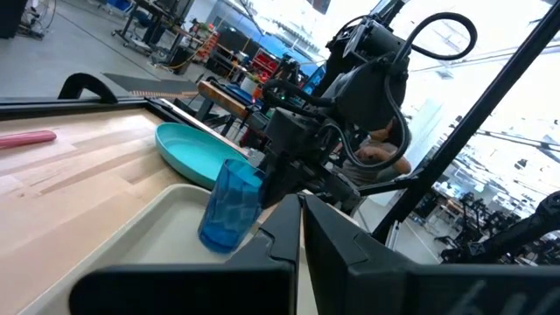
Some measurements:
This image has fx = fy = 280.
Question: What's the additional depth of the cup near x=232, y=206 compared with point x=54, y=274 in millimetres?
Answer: 112

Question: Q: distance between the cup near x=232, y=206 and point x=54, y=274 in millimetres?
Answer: 181

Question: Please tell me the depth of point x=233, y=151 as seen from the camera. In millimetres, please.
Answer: 739

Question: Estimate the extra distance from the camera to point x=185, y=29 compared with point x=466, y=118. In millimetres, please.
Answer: 4235

